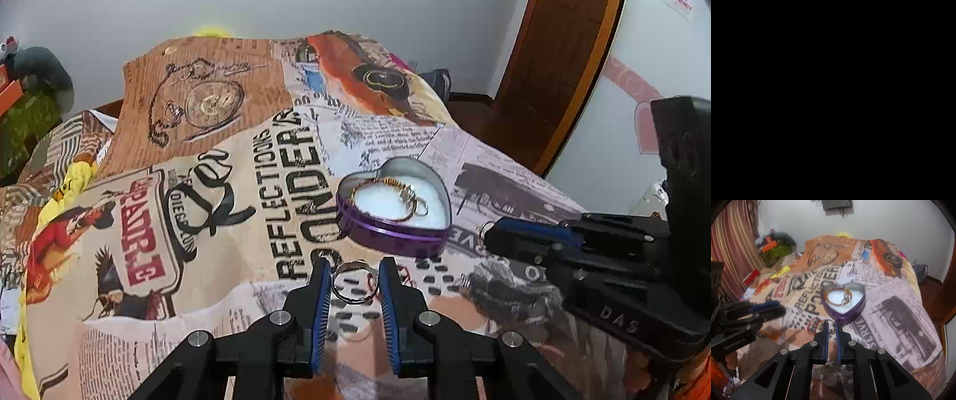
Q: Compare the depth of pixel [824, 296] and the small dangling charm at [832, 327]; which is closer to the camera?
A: the small dangling charm at [832, 327]
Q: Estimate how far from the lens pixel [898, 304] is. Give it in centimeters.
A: 17.8 centimetres
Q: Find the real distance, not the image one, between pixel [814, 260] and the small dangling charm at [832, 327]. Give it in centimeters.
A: 50.3 centimetres
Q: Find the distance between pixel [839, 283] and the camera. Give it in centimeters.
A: 27.3 centimetres
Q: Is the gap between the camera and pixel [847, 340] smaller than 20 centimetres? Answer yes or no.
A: yes
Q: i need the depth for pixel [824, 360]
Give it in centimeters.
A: 6.5 centimetres
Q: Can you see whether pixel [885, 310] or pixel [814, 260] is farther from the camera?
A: pixel [814, 260]
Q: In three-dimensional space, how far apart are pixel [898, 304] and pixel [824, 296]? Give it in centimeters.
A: 17.4 centimetres
